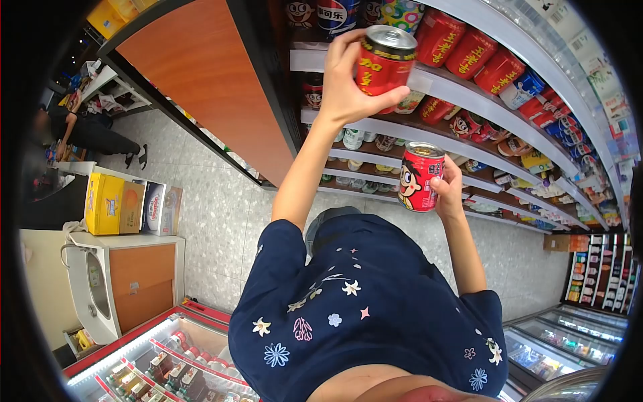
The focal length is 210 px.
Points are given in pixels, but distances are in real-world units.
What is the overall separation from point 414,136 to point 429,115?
0.121 metres

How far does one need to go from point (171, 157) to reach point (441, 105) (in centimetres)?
220.4

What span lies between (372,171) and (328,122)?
0.742m

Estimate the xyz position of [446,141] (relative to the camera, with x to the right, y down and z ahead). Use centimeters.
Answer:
(34.0, -22.0, 52.5)

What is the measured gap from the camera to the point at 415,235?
58.46 inches

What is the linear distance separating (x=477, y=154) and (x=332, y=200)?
1.058 meters

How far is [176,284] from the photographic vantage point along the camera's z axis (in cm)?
131.3

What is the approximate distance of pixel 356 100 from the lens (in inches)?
8.43

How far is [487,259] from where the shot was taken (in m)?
1.566

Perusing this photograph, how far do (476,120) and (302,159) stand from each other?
1.401 ft

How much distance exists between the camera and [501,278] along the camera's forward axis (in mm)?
1604

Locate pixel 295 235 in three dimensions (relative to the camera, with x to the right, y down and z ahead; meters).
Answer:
(-0.065, 0.035, 0.342)

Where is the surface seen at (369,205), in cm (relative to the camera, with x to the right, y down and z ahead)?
(26.7, -6.6, 149.6)

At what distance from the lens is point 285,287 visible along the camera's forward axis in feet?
0.787

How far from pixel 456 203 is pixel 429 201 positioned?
0.055 m

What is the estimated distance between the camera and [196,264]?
1.440m

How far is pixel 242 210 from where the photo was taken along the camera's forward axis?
1480 millimetres

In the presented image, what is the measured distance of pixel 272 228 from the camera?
346 mm
